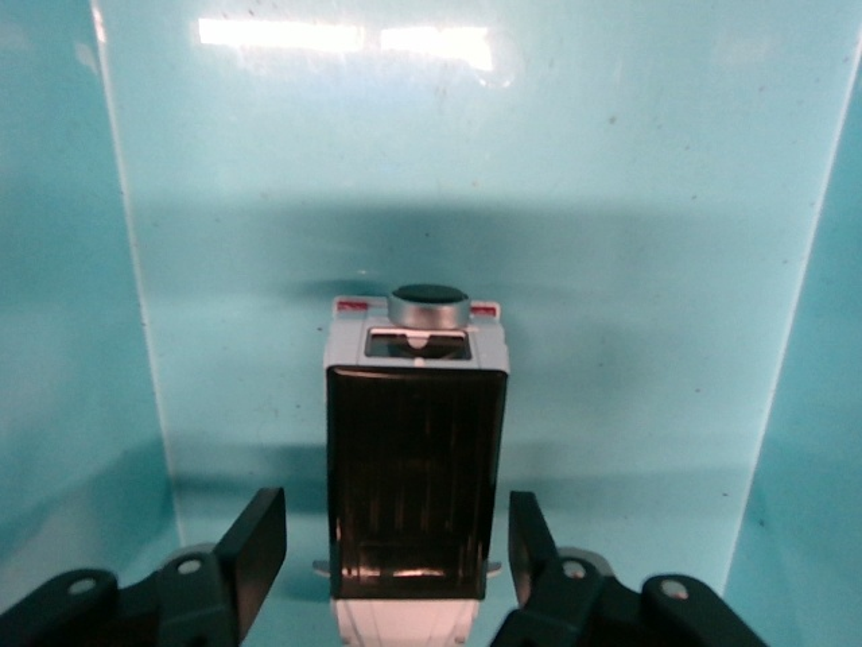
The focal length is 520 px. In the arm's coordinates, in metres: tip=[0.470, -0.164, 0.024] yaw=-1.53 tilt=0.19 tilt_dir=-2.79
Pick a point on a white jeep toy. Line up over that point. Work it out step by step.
White jeep toy: at (415, 473)
Going straight down, the gripper lands at: (399, 515)
Gap right in the image ≈ 0.004 m
Gap up in the image ≈ 0.032 m
Image right, in the arm's axes = (cos(yaw), sin(yaw)) = (cos(-1.53), sin(-1.53)) = (0.041, -0.999)
Image up, in the arm's axes = (-sin(yaw), cos(yaw)) = (0.999, 0.041)
Move = gap right × image right + gap up × image up = 0.004 × (0.041, -0.999) + 0.032 × (0.999, 0.041) = (0.032, -0.003) m
Target = tip + move = (0.470, -0.164) + (0.032, -0.003) = (0.502, -0.167) m
Distance to move = √(0.032² + (-0.003)²) = 0.032 m
Lined up before the move (within 0.02 m)? 0.032 ≥ 0.02, so no
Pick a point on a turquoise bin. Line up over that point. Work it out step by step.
Turquoise bin: at (648, 202)
Going straight down, the gripper lands at: (399, 515)
Gap right in the image ≈ 0.081 m
Gap up in the image ≈ 0.094 m
Image right, in the arm's axes = (cos(yaw), sin(yaw)) = (cos(-1.53), sin(-1.53)) = (0.041, -0.999)
Image up, in the arm's axes = (-sin(yaw), cos(yaw)) = (0.999, 0.041)
Move = gap right × image right + gap up × image up = 0.081 × (0.041, -0.999) + 0.094 × (0.999, 0.041) = (0.097, -0.077) m
Target = tip + move = (0.470, -0.164) + (0.097, -0.077) = (0.567, -0.241) m
Distance to move = √(0.097² + (-0.077)²) = 0.124 m
Lined up before the move (within 0.02 m)? 0.124 ≥ 0.02, so no
